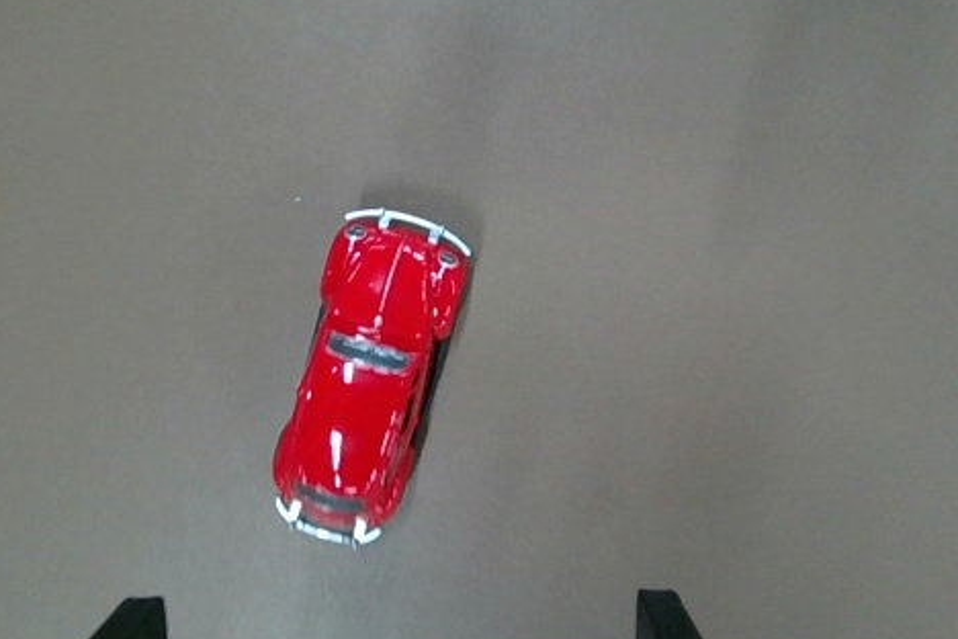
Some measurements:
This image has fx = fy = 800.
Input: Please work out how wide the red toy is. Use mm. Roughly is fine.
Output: 42
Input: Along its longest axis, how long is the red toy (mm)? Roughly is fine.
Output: 116
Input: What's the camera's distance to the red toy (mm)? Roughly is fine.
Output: 255
